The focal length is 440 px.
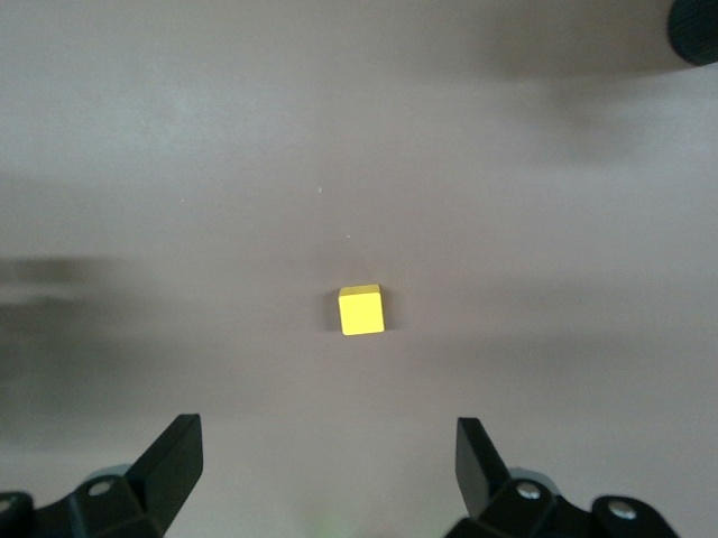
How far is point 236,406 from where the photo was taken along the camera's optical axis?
0.596 meters

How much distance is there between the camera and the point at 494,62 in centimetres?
50.2

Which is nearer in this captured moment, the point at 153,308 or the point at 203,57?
the point at 203,57

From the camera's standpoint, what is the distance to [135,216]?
0.546 m

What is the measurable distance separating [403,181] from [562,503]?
457 millimetres

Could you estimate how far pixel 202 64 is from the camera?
0.508m

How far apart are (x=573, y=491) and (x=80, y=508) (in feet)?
2.237

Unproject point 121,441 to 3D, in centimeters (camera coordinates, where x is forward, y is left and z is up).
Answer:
(61.0, 34.1, -24.2)

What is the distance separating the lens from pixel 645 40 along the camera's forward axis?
0.495 m

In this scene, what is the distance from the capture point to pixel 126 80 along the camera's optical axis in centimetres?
51.3

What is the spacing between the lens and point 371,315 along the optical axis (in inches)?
20.14

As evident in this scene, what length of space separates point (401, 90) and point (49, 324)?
0.549 metres

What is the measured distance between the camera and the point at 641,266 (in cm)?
54.6

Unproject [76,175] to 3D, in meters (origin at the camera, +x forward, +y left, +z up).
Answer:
(0.537, 0.356, 0.119)

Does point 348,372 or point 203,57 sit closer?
point 203,57

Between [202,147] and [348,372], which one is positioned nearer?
[202,147]

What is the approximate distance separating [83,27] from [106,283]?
1.007 ft
